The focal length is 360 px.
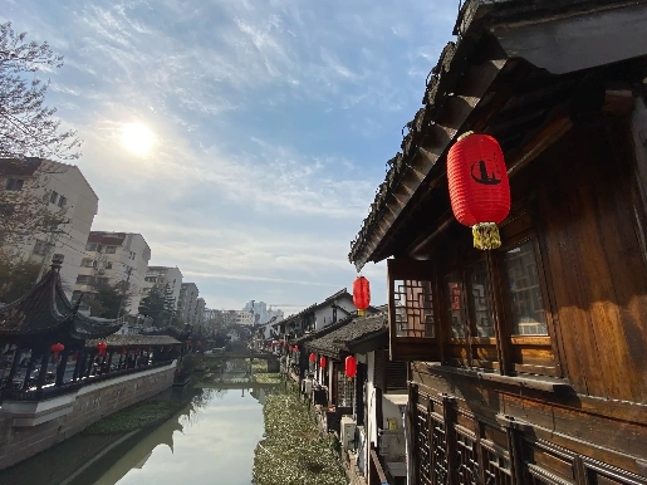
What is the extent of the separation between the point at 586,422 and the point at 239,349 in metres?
82.5

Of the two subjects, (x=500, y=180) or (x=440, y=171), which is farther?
(x=440, y=171)

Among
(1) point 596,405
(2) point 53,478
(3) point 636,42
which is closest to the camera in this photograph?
(3) point 636,42

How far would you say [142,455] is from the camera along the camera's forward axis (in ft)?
66.5

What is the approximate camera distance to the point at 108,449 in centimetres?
2033

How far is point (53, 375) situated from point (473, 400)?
25.4 meters

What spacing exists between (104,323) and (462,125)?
27.5 metres

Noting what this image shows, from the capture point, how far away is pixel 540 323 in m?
3.54

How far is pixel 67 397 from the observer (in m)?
19.0

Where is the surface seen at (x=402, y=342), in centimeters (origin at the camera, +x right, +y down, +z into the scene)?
(127, 159, 571)

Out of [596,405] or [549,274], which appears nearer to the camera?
[596,405]

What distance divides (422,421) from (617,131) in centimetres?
554

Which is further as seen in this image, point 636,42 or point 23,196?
point 23,196

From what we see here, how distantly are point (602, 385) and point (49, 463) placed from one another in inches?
897

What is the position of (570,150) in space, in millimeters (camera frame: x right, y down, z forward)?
(2061, -765, 2963)

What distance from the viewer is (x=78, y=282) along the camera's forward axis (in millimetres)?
55232

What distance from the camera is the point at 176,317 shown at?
66.2m

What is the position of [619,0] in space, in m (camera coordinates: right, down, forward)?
(1.91, -1.55, 2.29)

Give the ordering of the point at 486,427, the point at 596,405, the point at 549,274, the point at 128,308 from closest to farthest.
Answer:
1. the point at 596,405
2. the point at 549,274
3. the point at 486,427
4. the point at 128,308

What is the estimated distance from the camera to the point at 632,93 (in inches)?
90.8

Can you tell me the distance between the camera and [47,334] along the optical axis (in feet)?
59.1

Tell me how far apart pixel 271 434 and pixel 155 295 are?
49.3 metres

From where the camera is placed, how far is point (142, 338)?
3451 centimetres
